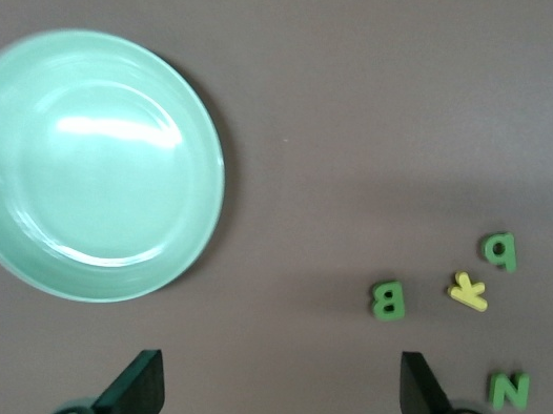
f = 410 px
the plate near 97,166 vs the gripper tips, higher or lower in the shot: higher
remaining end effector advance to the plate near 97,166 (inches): 6.4
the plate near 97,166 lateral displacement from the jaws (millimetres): 155 to the left
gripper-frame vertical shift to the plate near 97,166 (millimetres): 91 up
